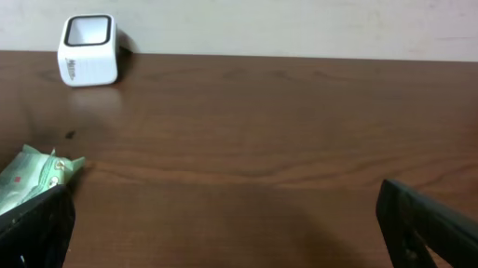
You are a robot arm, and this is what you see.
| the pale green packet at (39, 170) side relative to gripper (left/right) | Left. |
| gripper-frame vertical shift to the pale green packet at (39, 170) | Down 4.5 inches. |
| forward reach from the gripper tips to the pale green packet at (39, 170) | 6.5 inches. |
